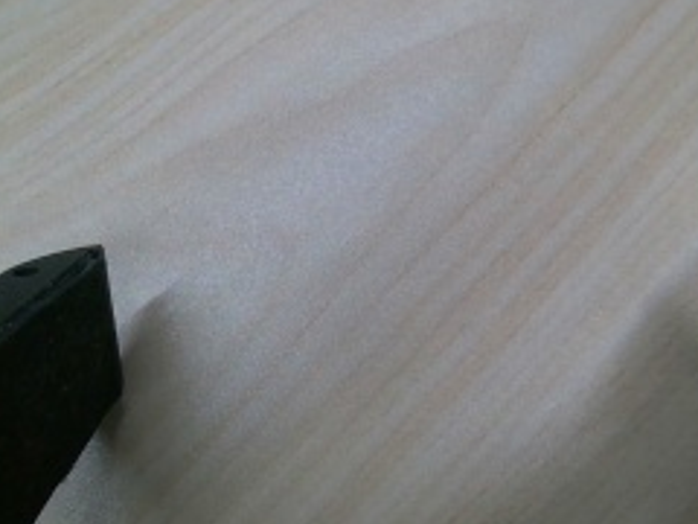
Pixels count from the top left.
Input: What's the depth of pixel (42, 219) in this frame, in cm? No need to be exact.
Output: 11 centimetres.
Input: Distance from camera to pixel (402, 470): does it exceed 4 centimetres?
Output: Yes.
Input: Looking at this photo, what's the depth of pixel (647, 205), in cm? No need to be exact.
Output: 10 centimetres.
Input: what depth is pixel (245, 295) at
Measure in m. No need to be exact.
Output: 0.10 metres.
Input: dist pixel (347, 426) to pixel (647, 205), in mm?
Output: 61 millimetres.
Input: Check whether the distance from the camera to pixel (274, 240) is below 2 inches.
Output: No.
